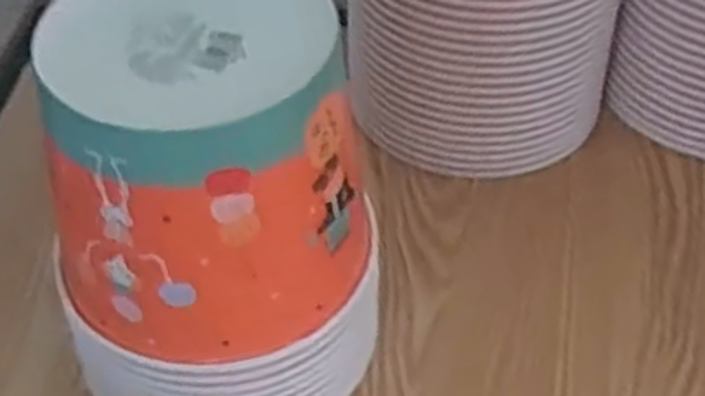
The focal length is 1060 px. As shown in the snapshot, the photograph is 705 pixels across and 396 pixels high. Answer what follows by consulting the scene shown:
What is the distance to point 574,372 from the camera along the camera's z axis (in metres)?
0.554

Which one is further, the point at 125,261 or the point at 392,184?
the point at 392,184

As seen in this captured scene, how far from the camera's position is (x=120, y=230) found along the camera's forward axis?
0.439m

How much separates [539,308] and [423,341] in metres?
0.064

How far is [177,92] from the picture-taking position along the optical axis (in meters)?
0.429

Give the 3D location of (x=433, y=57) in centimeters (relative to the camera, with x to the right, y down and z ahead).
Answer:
(4.8, -8.3, 63.6)

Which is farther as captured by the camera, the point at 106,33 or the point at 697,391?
the point at 697,391

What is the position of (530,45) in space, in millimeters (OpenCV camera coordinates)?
(98, -84, 596)

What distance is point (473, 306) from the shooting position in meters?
0.593

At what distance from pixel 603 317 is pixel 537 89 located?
135 mm

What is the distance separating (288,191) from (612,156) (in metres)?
0.301

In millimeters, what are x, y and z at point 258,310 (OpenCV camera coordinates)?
(-42, 50, 473)

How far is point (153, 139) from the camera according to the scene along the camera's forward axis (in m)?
0.410

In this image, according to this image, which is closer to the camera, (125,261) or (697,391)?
(125,261)

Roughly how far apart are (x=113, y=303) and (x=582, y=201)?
0.297 m

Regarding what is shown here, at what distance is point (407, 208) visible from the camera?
2.159 ft

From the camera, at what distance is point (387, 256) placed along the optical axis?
631mm

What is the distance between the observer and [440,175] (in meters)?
0.670

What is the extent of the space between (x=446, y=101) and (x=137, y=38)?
0.792 feet

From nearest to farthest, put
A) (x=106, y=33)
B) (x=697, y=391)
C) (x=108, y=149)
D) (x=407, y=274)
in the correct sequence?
(x=108, y=149)
(x=106, y=33)
(x=697, y=391)
(x=407, y=274)

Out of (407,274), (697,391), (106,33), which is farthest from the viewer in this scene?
(407,274)

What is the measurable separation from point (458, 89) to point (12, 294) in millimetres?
287

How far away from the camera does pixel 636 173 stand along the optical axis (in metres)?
0.667
